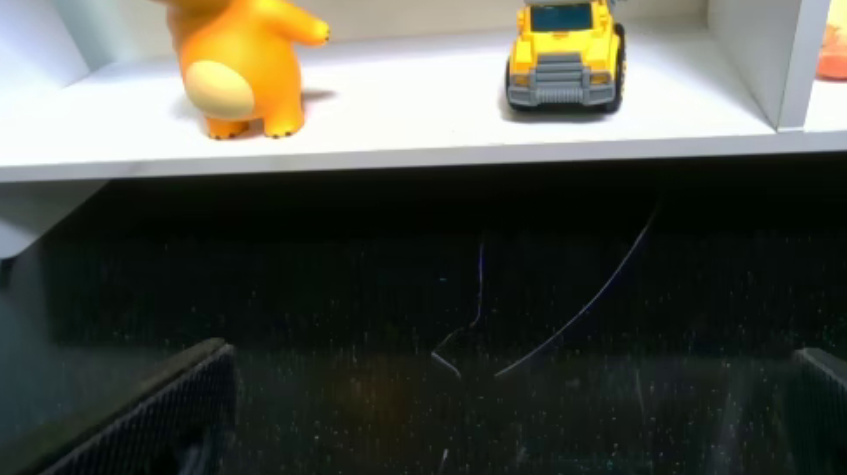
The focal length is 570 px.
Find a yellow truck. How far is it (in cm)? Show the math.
Position in the image: (567, 37)
Edge pixels: (516, 29), (624, 37)
Apparent size = sqrt((624 - 516)^2 + (37 - 29)^2) = 108 px
Real size: about 5.8 cm
Depth = focal length * real size / apparent size = 570 * 5.8 / 108 = 30.6 cm
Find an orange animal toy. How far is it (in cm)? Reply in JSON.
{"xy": [211, 9], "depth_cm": 29.8}
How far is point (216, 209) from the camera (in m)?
0.469
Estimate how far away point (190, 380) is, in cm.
8.7
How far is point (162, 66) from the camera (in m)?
0.490
